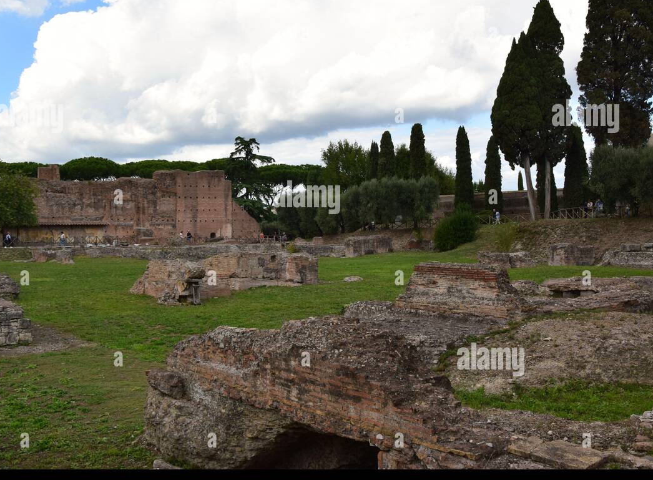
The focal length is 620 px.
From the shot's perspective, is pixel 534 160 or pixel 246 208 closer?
pixel 534 160

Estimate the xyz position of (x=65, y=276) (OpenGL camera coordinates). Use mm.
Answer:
(-10092, -1427, -23896)

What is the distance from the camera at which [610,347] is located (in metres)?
9.00

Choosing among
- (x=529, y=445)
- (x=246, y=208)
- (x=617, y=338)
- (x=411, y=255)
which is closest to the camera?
(x=529, y=445)

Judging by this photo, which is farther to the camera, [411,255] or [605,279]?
[411,255]

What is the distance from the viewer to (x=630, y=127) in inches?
1411

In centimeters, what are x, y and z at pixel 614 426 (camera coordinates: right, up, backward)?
(267, -173, -592)

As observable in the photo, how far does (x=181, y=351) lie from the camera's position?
662 centimetres

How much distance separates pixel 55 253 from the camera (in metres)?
33.3

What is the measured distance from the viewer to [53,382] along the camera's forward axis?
29.9 feet

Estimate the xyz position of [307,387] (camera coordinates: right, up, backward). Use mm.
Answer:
(-159, -1215, -5177)

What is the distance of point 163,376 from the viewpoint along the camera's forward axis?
639 centimetres

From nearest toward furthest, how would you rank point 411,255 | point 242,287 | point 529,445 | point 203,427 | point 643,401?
point 529,445
point 203,427
point 643,401
point 242,287
point 411,255

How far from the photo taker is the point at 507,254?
2738 cm

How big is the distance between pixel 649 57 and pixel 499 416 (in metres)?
35.6

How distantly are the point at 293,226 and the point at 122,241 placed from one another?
15.3m

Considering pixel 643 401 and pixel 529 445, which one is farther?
pixel 643 401

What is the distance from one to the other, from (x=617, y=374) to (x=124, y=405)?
21.2ft

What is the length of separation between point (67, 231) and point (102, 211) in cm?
460

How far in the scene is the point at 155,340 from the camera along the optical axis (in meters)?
12.6

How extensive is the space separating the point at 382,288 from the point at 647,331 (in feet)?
35.9

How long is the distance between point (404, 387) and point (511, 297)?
25.1 ft

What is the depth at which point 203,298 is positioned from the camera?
18402 mm
